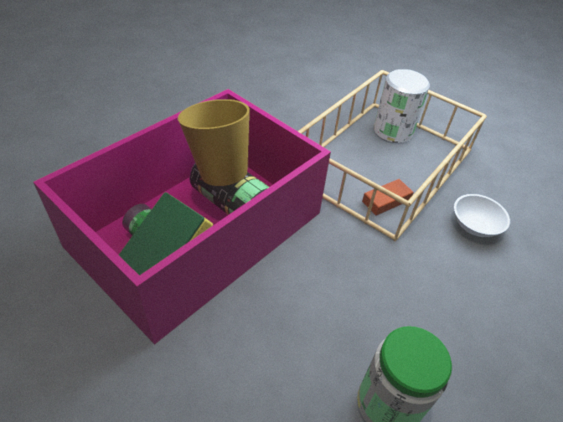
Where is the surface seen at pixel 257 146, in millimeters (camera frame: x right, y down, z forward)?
(-37, -98, 698)

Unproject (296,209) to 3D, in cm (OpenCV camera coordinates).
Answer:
(2.1, -0.2, 62.1)

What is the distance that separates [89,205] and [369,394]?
41.4cm

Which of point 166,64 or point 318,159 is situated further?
point 166,64

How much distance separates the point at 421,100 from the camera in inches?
29.85

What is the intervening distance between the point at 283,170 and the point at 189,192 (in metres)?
0.15

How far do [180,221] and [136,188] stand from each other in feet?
0.46

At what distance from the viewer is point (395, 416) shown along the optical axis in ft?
1.42

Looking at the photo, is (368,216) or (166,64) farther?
(166,64)

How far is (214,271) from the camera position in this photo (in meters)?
0.54

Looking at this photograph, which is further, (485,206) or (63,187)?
(485,206)

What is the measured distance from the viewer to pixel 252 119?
67.1 centimetres

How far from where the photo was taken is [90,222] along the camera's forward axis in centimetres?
61.8

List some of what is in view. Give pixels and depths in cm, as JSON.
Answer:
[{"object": "sponge", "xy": [162, 234], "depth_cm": 54.6}, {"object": "jar", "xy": [405, 377], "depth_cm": 40.0}, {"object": "cup", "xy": [218, 143], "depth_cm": 55.2}, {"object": "bowl", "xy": [481, 215], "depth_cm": 70.1}]

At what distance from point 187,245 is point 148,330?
0.369ft

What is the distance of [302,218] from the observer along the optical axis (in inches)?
25.61

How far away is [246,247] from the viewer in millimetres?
570

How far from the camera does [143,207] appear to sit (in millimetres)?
615
